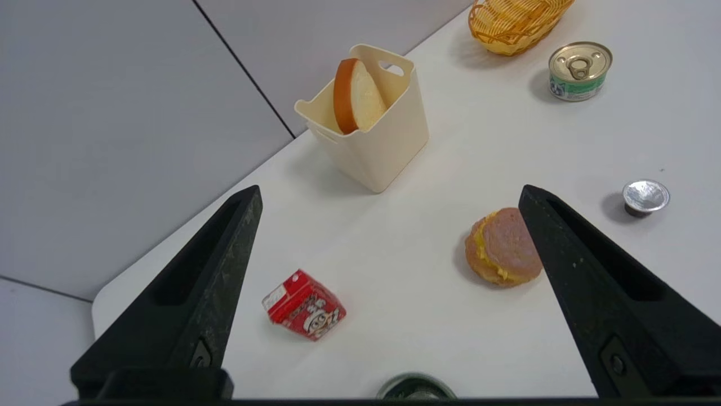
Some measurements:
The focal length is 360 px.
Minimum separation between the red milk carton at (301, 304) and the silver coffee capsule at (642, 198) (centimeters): 29.5
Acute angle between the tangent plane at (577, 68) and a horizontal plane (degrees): 3
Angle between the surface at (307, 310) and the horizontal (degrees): 87
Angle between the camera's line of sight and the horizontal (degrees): 54
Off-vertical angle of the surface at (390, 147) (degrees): 3
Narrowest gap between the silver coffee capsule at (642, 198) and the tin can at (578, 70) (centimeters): 13.2
